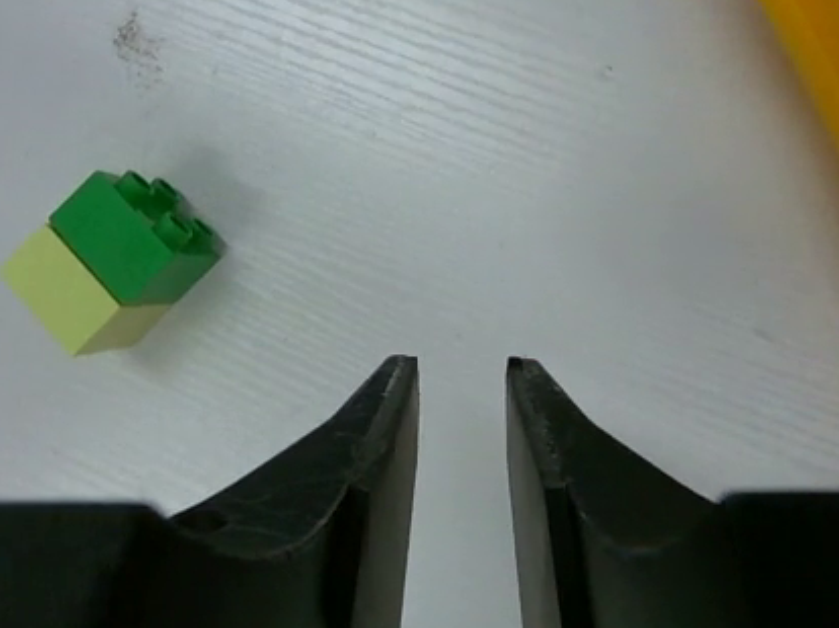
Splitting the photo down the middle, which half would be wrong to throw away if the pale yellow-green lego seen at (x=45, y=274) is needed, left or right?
left

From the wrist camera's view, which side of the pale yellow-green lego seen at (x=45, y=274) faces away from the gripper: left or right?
left

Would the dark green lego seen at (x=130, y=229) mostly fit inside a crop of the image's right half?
no

